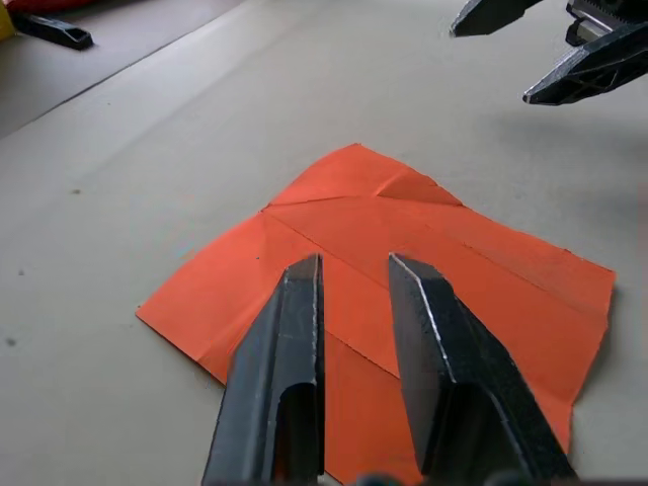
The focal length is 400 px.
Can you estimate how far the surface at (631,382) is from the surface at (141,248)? Approx. 214 mm
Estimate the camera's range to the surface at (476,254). Approx. 191 mm
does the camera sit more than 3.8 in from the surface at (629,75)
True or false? True
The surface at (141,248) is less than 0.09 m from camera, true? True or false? False
